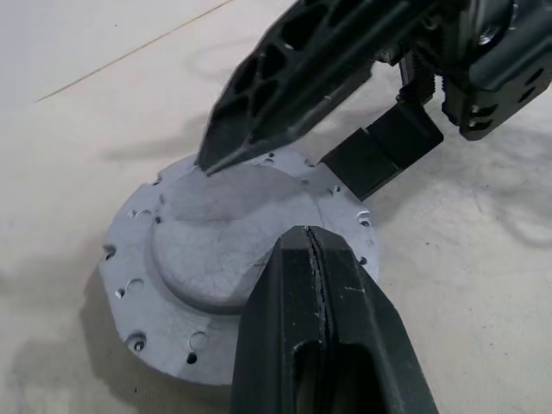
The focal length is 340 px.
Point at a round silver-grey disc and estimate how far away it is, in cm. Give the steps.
Position in the image: (192, 237)
Edge pixels: (119, 331), (336, 177)
Size in pixels = sqrt((336 - 119)^2 + (331 - 177)^2) = 266 px
True size ≈ 8.6 cm
Distance from the camera = focal length * true size / size in pixels = 340 * 8.6 / 266 = 11.0 cm
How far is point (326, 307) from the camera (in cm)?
6.3
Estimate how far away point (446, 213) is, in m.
0.15
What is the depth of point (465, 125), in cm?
10.5
